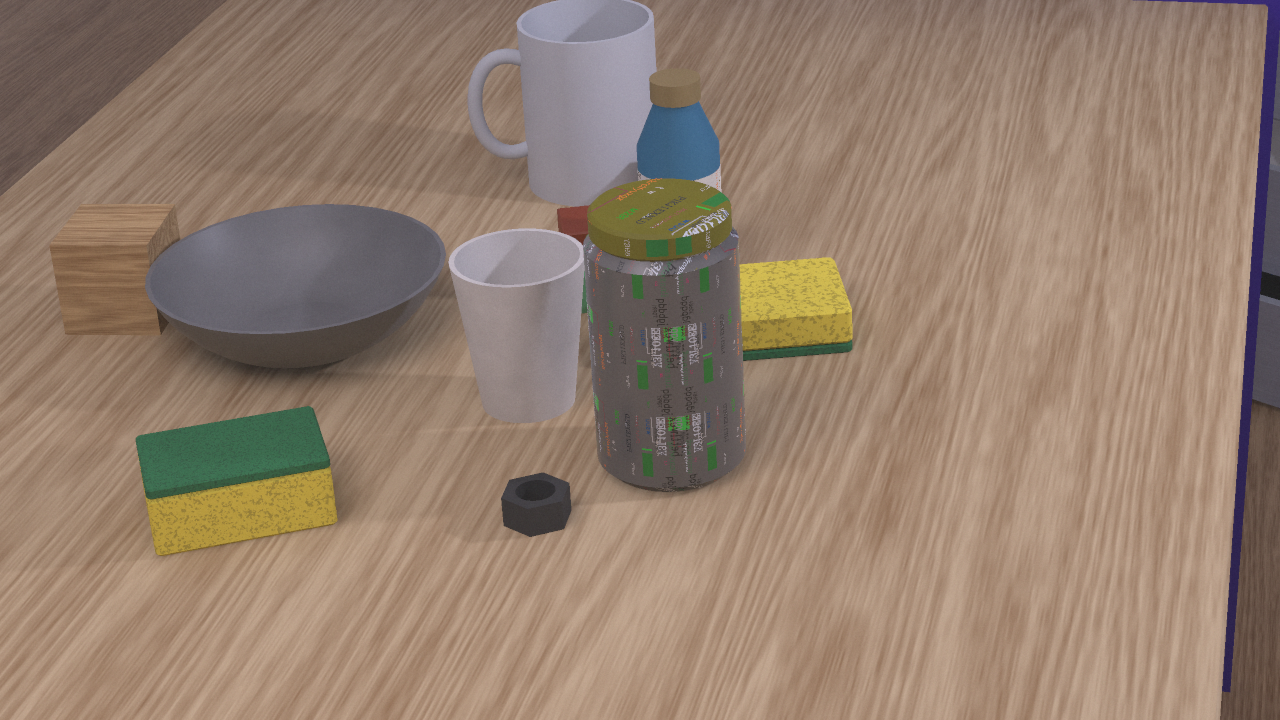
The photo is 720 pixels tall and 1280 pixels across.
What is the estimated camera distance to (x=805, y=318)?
4.570 feet

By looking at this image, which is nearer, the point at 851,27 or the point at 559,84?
the point at 559,84

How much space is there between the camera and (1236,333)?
1.403 metres

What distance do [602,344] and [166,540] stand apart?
0.800 ft

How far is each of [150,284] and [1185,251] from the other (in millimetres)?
629

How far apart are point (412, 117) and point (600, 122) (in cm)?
23.2

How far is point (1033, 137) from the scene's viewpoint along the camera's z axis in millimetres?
1673

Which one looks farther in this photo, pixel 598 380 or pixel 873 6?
pixel 873 6

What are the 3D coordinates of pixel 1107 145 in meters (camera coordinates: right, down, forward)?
(0.318, -0.146, 1.654)

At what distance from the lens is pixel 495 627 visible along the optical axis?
46.19 inches

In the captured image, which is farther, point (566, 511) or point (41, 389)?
point (41, 389)

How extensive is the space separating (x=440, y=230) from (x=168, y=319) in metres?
0.243

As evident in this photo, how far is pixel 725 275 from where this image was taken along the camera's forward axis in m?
1.230

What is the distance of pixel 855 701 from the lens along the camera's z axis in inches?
43.50

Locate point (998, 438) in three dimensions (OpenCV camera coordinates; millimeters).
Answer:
(193, 42, 1310)

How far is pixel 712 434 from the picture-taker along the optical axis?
4.141 feet

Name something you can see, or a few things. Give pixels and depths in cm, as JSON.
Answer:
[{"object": "jar", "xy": [665, 334], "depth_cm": 122.8}, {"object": "nut", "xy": [536, 504], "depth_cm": 124.0}]

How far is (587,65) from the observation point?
156.2cm
